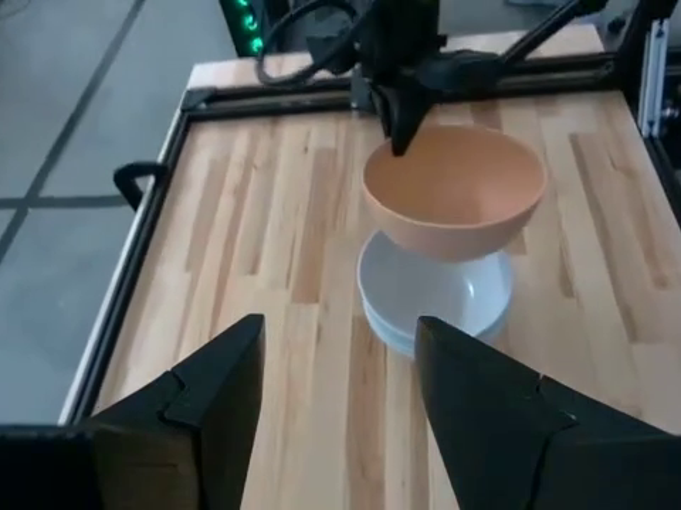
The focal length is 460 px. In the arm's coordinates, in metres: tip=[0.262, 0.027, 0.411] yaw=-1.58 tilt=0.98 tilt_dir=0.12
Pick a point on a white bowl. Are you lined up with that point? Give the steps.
White bowl: pixel (412, 285)
Where the gripper would land if lowered vertically: below the image
Error right in the image ≈ 0.040 m
Error up in the image ≈ 0.220 m
Image right, in the arm's axes = (cos(yaw), sin(yaw)) = (cos(-1.58), sin(-1.58)) = (-0.009, -1.000)
Image up, in the arm's axes = (-sin(yaw), cos(yaw)) = (1.000, -0.009)
Move = error right * image right + error up * image up = 0.040 * (-0.009, -1.000) + 0.220 * (1.000, -0.009) = (0.220, -0.042) m
Goal = tip + move = (0.262, 0.027) + (0.220, -0.042) = (0.482, -0.015) m
Distance to move = sqrt(0.220^2 + (-0.042)^2) = 0.224 m
Lined up (within 0.02 m)? 0.224 >= 0.02, so no
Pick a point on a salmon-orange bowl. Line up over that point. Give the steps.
Salmon-orange bowl: pixel (453, 193)
Where the gripper would land if lowered vertically: below the image
Error right in the image ≈ 0.084 m
Error up in the image ≈ 0.251 m
Image right, in the arm's axes = (cos(yaw), sin(yaw)) = (cos(-1.58), sin(-1.58)) = (-0.009, -1.000)
Image up, in the arm's axes = (-sin(yaw), cos(yaw)) = (1.000, -0.009)
Move = error right * image right + error up * image up = 0.084 * (-0.009, -1.000) + 0.251 * (1.000, -0.009) = (0.250, -0.086) m
Goal = tip + move = (0.262, 0.027) + (0.250, -0.086) = (0.512, -0.059) m
Distance to move = sqrt(0.250^2 + (-0.086)^2) = 0.264 m
Lined up to begin with (within 0.02 m)? 0.264 >= 0.02, so no
